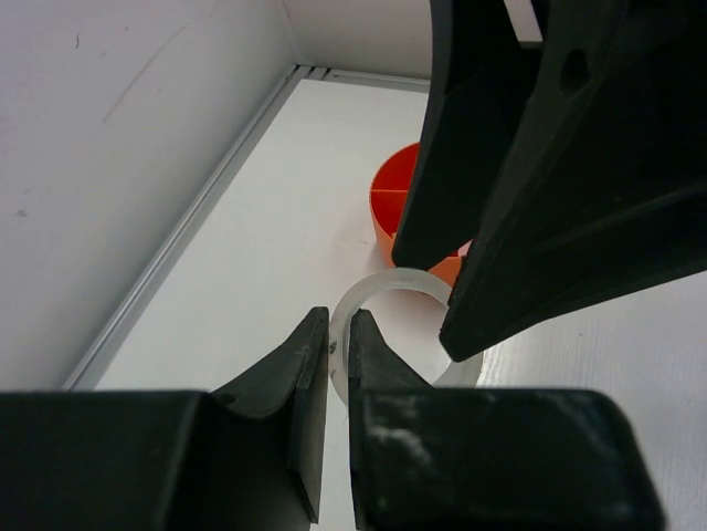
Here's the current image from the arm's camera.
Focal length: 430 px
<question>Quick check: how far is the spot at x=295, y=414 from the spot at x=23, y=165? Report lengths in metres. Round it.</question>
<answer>Approx. 0.48 m.</answer>
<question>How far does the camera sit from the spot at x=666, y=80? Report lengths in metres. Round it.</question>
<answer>Approx. 0.08 m.</answer>
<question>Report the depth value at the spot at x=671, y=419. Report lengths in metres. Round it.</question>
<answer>Approx. 0.36 m.</answer>
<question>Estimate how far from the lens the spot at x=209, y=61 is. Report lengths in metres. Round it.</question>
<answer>Approx. 0.59 m.</answer>
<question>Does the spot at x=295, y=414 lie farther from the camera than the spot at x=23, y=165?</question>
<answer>No.</answer>
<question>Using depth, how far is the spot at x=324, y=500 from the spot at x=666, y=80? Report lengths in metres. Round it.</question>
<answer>Approx. 0.38 m.</answer>
